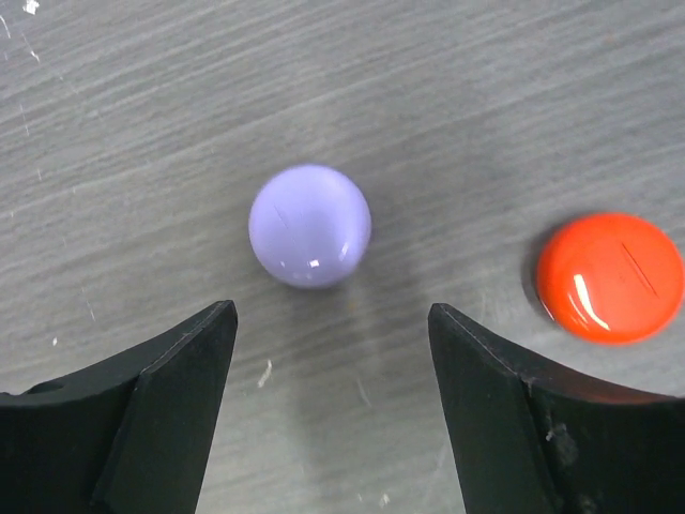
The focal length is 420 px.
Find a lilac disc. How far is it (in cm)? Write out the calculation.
Location: (310, 216)
Endpoints: (248, 226), (370, 226)
Size in the image = 370 - 248 = 122 px
Actual size ≈ 4.8 cm
Depth = focal length × actual size / size in the image = 420 × 4.8 / 122 = 16.5 cm
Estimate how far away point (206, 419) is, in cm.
12.1
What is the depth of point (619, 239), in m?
0.150
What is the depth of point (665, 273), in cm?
14.7
